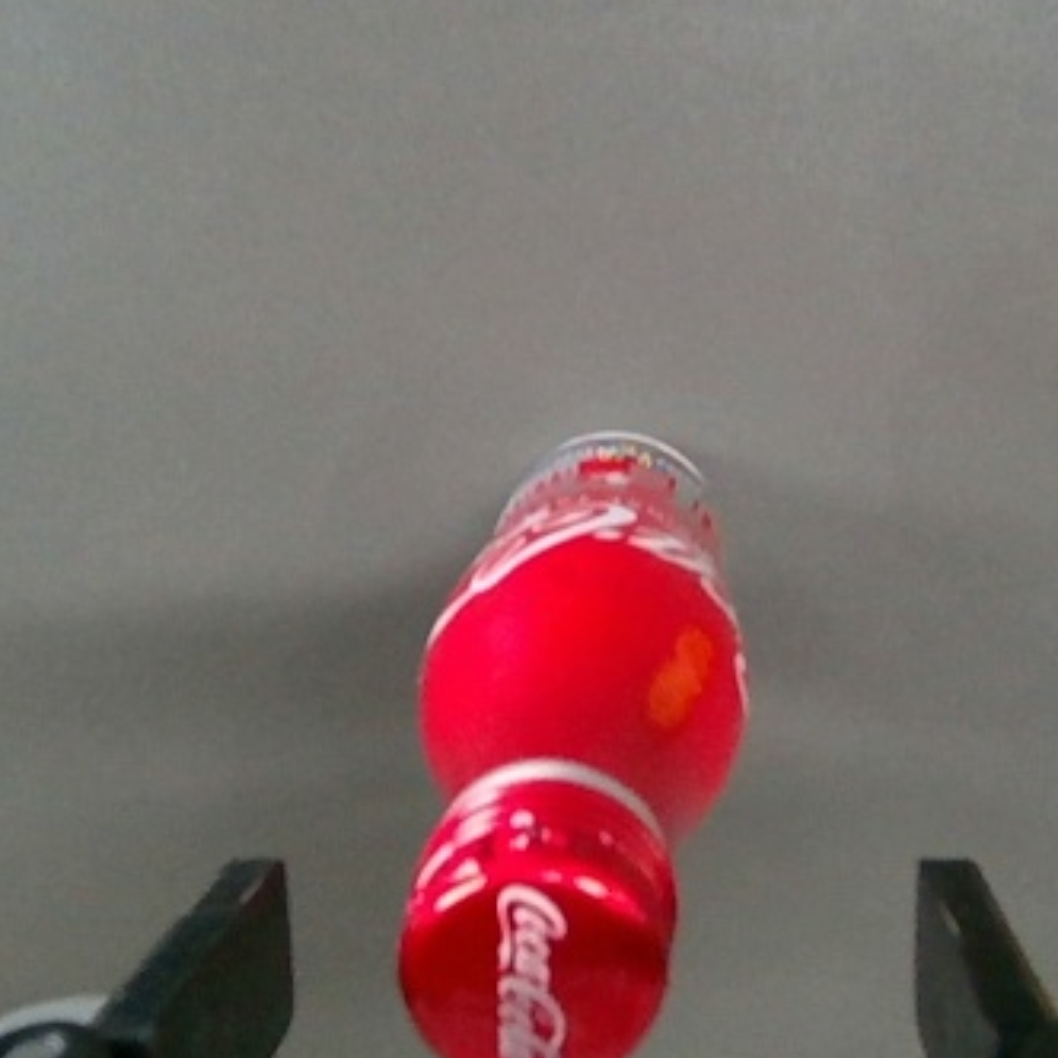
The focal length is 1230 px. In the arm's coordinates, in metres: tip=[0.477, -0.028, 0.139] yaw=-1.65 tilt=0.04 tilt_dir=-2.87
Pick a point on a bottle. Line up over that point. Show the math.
Bottle: pixel (581, 696)
Going straight down, the gripper lands at: (587, 895)
Gap right in the image ≈ 0.000 m
Gap up in the image ≈ 0.027 m
Image right, in the arm's axes = (cos(yaw), sin(yaw)) = (cos(-1.65), sin(-1.65)) = (-0.079, -0.997)
Image up, in the arm's axes = (-sin(yaw), cos(yaw)) = (0.997, -0.079)
Move = gap right × image right + gap up × image up = 0.000 × (-0.079, -0.997) + 0.027 × (0.997, -0.079) = (0.027, -0.002) m
Goal = tip + move = (0.477, -0.028) + (0.027, -0.002) = (0.504, -0.030) m
Distance to move = √(0.027² + (-0.002)²) = 0.027 m
Already lined up (within 0.02 m)? 0.027 ≥ 0.02, so no
